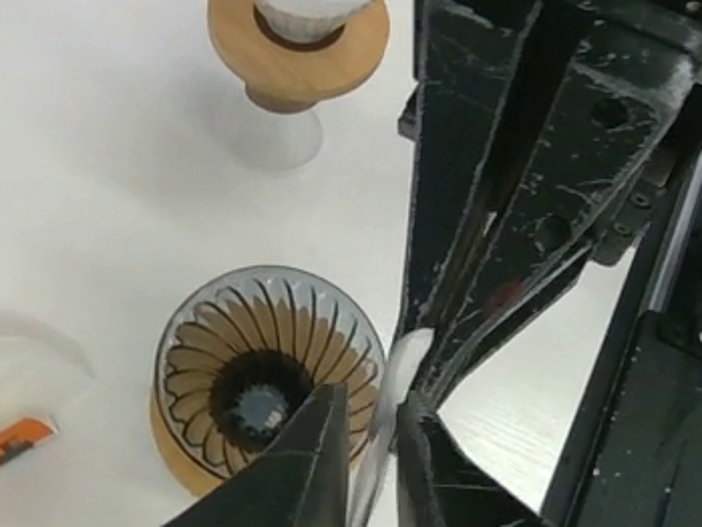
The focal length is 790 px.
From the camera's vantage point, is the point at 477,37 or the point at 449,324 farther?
the point at 449,324

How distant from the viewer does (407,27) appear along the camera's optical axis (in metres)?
0.73

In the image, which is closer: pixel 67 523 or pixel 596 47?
pixel 596 47

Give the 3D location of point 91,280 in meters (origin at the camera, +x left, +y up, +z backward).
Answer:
(0.189, -0.013, -0.576)

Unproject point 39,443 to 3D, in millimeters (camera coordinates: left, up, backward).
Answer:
(209, -121, -522)

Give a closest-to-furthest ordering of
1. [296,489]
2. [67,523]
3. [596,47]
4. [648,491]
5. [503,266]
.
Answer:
[296,489], [596,47], [503,266], [67,523], [648,491]

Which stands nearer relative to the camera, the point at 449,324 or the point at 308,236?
the point at 449,324

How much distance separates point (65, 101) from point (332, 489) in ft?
1.93

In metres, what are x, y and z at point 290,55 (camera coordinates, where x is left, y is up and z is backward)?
(0.038, 0.132, -0.509)

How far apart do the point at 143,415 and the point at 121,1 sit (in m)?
0.36

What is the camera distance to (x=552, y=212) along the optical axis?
17.3cm

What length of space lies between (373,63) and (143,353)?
25.6 cm

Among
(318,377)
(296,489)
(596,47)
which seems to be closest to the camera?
(296,489)

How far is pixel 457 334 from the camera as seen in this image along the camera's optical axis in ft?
0.63

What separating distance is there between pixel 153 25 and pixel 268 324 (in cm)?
37.3

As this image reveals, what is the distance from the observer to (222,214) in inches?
24.27

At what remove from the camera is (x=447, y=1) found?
0.514 ft

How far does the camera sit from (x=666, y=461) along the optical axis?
0.59 meters

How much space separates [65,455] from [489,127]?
446 millimetres

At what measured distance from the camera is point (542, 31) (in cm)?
16.0

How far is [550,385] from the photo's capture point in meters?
0.61

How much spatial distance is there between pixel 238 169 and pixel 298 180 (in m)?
0.05

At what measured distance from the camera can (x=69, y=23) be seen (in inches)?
26.02
